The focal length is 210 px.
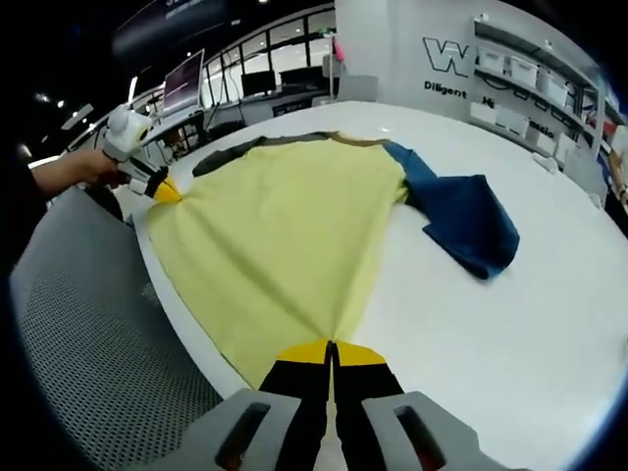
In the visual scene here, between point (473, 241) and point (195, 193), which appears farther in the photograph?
point (195, 193)

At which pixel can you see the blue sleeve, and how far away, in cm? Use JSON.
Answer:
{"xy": [466, 226], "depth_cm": 17.2}

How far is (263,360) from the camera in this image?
114mm

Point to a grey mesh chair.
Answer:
(89, 343)

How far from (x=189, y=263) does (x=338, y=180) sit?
20.7cm

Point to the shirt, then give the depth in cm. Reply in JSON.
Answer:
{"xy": [275, 231], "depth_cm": 20.2}

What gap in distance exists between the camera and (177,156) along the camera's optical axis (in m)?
3.175

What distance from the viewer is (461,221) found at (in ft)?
0.575

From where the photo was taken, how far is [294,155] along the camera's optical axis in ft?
1.105

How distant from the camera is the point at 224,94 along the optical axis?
4.057 metres

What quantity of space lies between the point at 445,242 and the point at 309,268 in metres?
0.132

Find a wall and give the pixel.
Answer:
(456, 49)

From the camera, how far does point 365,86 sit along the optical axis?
6.067 feet

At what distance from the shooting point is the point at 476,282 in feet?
0.470

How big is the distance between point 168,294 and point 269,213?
0.461 ft

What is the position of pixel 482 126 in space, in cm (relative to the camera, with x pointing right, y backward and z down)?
(160.1, -138.9, -121.9)

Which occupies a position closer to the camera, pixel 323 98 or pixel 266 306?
pixel 266 306

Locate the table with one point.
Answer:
(530, 325)

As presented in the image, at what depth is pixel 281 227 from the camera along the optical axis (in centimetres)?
20.6

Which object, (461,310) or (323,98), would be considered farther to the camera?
(323,98)

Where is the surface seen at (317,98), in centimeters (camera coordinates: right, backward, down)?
(-9.4, -198.9, -172.5)

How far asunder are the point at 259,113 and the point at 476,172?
2324 mm
